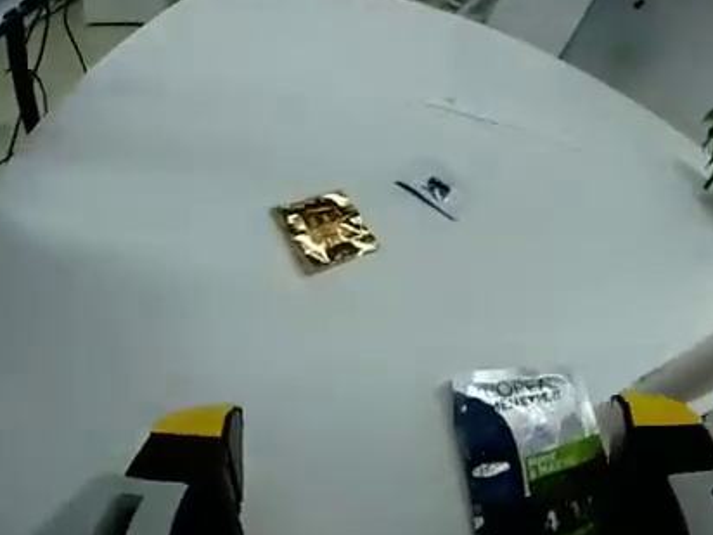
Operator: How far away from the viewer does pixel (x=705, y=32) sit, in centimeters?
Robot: 126cm.
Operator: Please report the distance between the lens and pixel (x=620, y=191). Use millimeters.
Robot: 439mm.
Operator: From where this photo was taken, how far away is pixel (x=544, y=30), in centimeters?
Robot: 217cm.
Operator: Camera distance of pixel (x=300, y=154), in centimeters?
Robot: 31cm.
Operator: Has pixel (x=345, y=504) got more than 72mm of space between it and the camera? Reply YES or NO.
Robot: YES.
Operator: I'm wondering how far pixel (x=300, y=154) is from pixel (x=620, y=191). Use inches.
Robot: 18in.
